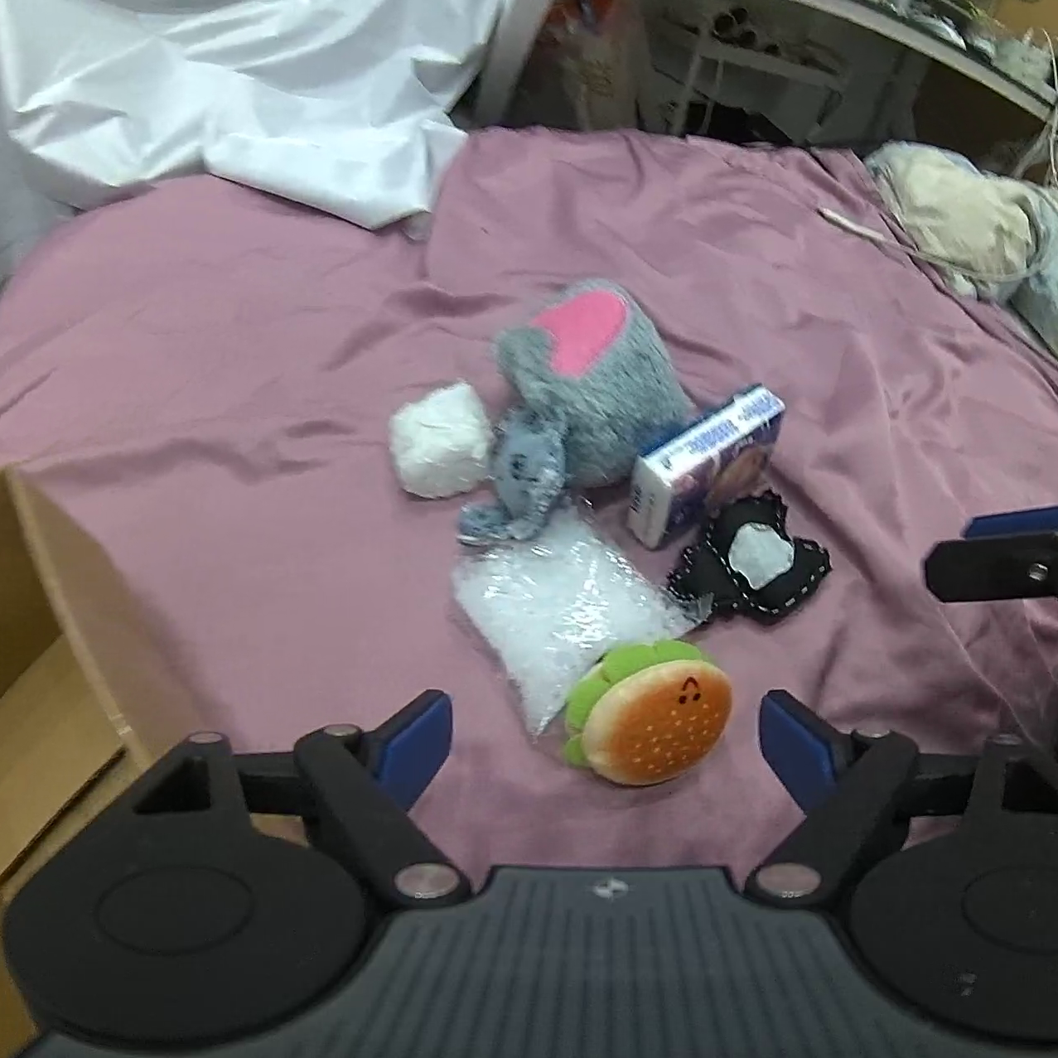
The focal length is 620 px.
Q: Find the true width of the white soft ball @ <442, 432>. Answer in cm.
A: 4.4
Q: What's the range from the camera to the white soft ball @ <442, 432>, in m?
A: 0.249
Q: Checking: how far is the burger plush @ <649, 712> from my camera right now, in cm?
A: 19.0
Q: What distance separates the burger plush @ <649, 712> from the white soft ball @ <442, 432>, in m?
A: 0.143
